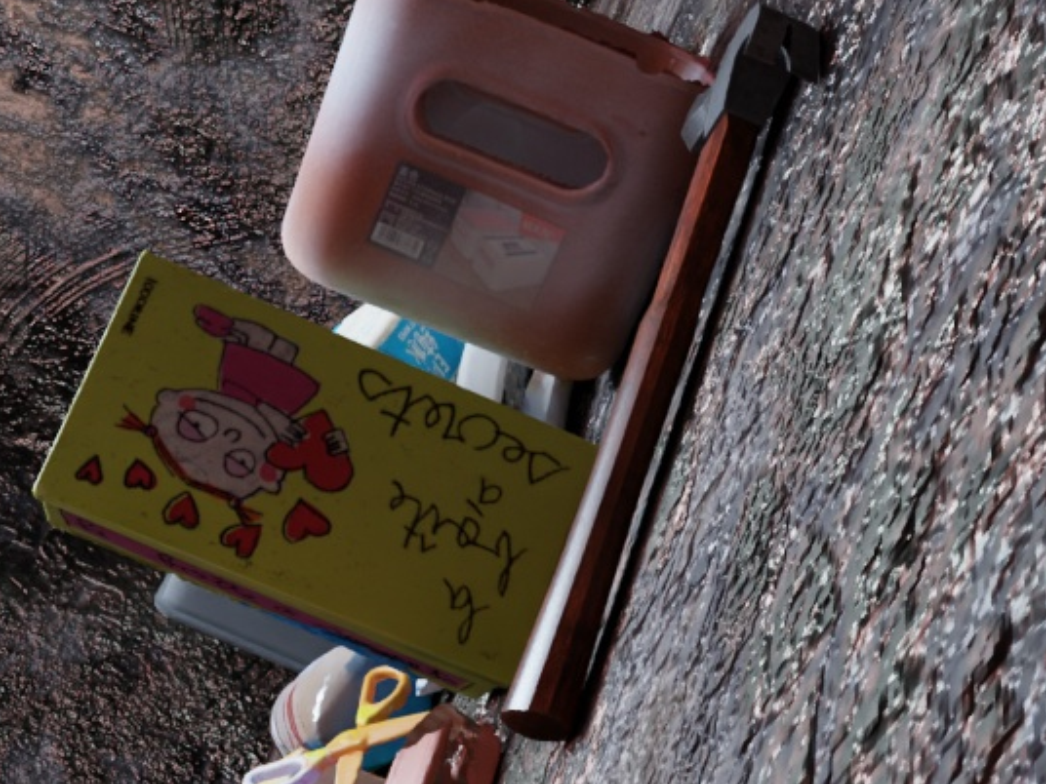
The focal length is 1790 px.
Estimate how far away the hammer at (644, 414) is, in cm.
65.2
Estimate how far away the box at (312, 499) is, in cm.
79.7
